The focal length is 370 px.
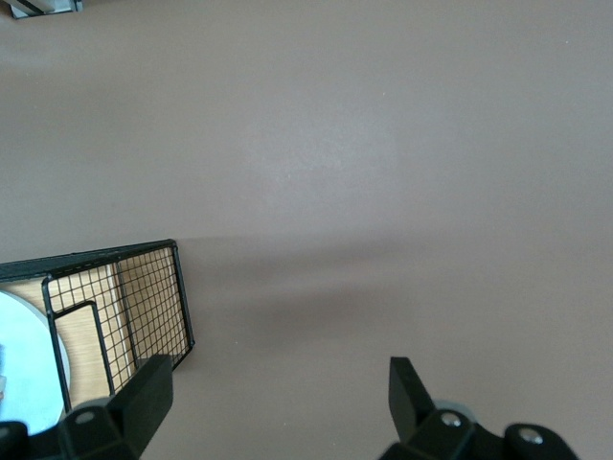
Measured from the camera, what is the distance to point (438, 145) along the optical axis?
0.49 metres

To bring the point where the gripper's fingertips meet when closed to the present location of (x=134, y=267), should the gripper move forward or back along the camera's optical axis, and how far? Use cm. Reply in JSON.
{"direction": "forward", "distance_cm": 24.2}

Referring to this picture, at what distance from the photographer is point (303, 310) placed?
516 millimetres

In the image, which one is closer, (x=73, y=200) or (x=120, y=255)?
(x=120, y=255)

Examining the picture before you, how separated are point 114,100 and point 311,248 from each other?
33.6cm

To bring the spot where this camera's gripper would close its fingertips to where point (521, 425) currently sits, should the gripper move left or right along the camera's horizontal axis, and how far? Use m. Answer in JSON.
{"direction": "right", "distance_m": 0.070}

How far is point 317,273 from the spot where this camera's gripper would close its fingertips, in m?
0.35

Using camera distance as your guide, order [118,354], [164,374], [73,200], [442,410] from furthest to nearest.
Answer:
[73,200] > [118,354] > [164,374] > [442,410]

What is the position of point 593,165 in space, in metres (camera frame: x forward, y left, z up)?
(0.482, -0.374, 0.087)

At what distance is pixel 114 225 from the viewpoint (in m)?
0.52

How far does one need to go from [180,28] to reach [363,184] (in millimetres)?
320

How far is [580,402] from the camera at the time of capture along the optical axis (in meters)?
0.51

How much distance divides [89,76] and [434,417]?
0.58 m

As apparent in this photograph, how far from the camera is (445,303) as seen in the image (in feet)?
1.66

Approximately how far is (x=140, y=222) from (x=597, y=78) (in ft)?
2.08

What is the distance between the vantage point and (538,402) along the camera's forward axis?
0.51 metres

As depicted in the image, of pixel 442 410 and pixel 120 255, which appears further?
pixel 120 255

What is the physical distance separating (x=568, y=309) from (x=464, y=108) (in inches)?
12.08

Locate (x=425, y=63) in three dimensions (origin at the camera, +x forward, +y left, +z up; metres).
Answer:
(0.480, -0.152, 0.219)

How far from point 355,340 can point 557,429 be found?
312mm

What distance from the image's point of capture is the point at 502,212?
49.3 cm

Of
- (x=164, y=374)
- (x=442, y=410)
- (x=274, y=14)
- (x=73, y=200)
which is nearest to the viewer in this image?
(x=442, y=410)

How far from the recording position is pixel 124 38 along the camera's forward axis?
493mm

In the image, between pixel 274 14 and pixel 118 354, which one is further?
pixel 274 14

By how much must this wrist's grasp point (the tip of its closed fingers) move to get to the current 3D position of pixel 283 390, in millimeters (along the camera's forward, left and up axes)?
(364, 25, -167)

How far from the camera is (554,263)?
0.50m

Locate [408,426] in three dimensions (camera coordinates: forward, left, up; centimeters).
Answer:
(11.9, -3.2, -6.3)
